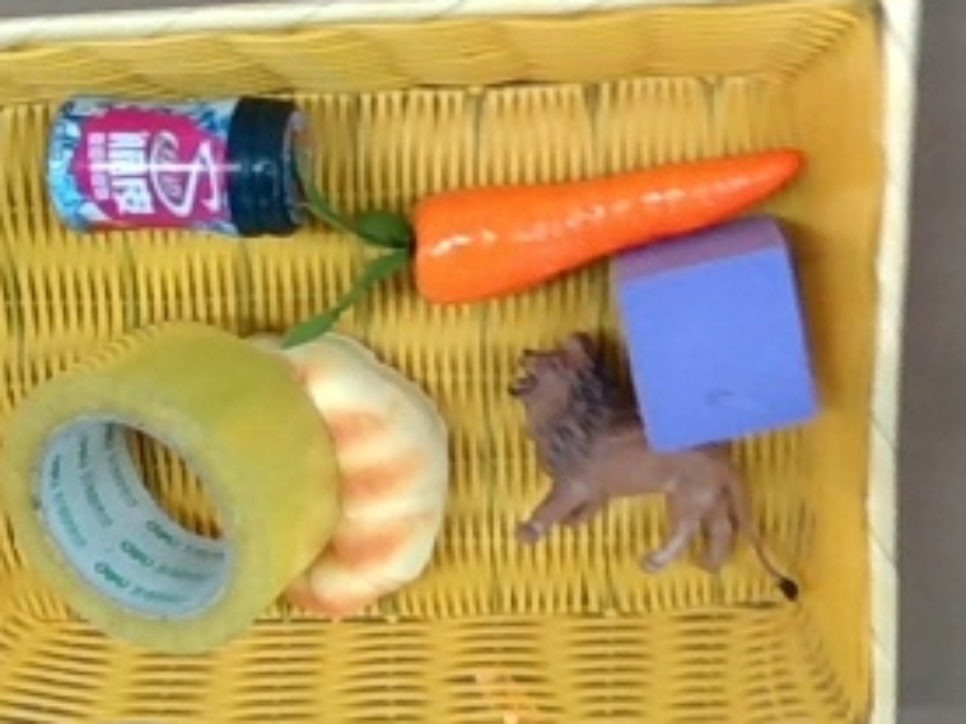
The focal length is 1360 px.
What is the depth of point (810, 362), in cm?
49.7
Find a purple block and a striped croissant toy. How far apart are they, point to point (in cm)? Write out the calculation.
Purple block: at (715, 330), depth ≈ 45.4 cm
Striped croissant toy: at (376, 466), depth ≈ 49.5 cm
Gap across the image ≈ 13.3 cm
Depth gap = 49.5 − 45.4 = 4.1 cm
Straight-line distance = √(gap across the image² + depth gap²) = √(13.3² + 4.1²) = 13.9 cm
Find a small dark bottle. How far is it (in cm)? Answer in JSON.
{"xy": [176, 166], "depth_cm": 45.1}
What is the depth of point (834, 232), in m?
0.470
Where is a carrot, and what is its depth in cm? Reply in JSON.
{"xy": [589, 225], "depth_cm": 47.4}
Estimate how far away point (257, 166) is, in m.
0.450
